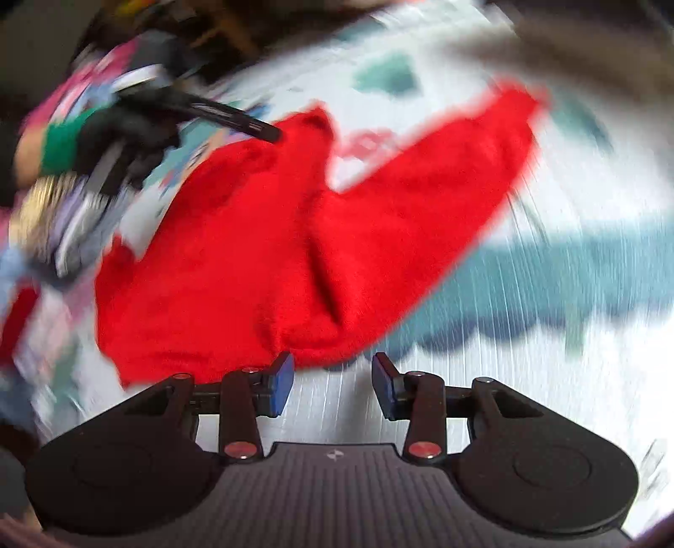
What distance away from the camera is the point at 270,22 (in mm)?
1027

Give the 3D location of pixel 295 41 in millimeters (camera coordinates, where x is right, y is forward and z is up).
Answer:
(-123, 808, 813)

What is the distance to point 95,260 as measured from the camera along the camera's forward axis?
1.798 feet

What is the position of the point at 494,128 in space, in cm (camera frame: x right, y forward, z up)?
(13.8, 21.6, 13.3)

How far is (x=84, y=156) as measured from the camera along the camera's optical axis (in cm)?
22.0

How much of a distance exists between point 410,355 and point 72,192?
29.12 inches

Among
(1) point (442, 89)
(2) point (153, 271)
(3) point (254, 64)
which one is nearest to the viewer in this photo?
(1) point (442, 89)

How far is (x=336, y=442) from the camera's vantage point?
0.512 feet

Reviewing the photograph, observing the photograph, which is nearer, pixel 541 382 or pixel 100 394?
pixel 541 382

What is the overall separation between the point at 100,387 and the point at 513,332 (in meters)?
0.434

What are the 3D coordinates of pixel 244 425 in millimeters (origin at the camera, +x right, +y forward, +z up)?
(-20, 66, -33)

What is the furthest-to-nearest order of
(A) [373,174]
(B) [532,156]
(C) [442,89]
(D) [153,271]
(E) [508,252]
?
(D) [153,271]
(C) [442,89]
(A) [373,174]
(B) [532,156]
(E) [508,252]

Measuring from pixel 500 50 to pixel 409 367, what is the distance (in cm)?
44.2

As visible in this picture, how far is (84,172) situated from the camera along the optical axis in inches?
9.23

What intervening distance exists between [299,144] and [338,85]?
168 millimetres

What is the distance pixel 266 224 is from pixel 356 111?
0.190 m

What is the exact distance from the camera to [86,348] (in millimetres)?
379

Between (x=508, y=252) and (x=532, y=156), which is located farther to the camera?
(x=532, y=156)

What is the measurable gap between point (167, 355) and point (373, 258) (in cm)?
20.1

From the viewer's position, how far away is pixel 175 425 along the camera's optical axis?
6.0 centimetres

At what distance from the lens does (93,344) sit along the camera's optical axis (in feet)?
1.212

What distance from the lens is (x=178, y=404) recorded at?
2.78 inches

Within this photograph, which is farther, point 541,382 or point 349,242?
point 349,242
